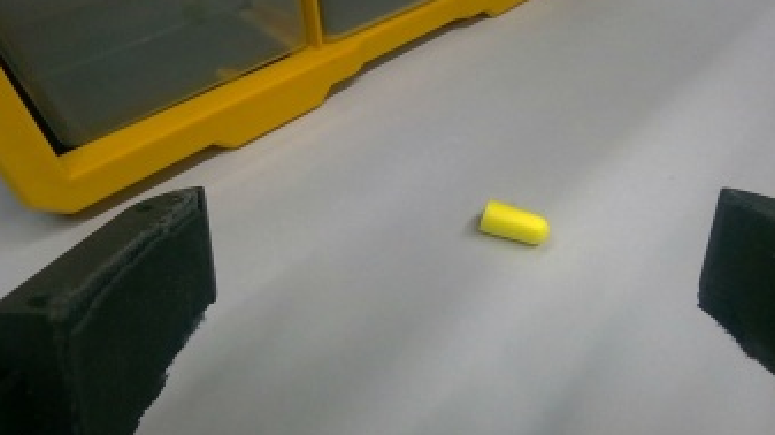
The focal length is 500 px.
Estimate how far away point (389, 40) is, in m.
0.269
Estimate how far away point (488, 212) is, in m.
0.188
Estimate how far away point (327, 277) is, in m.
0.180
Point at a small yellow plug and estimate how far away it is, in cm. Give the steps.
Position in the image: (513, 222)
Opposite edges: (482, 214), (548, 233)
Size in the image = sqrt((548 - 482)**2 + (233 - 214)**2) = 69 px
Physical size ~ 2.5 cm
Distance from the camera = focal length * physical size / size in the image = 500 * 2.5 / 69 = 18.1 cm
